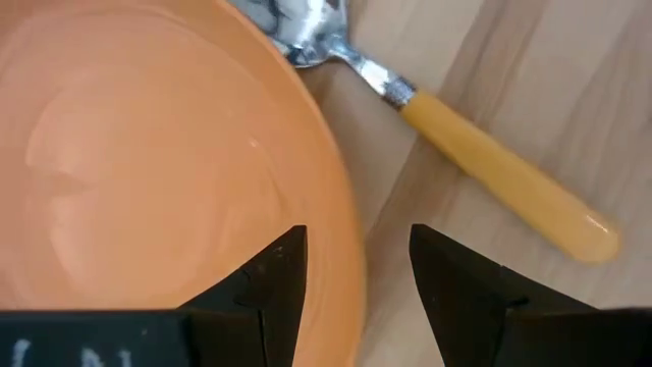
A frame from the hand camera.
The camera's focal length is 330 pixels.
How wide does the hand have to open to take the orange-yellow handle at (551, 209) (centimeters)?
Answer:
It's about 1.7 centimeters across.
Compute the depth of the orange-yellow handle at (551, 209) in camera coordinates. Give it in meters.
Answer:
I'd say 0.128 meters.
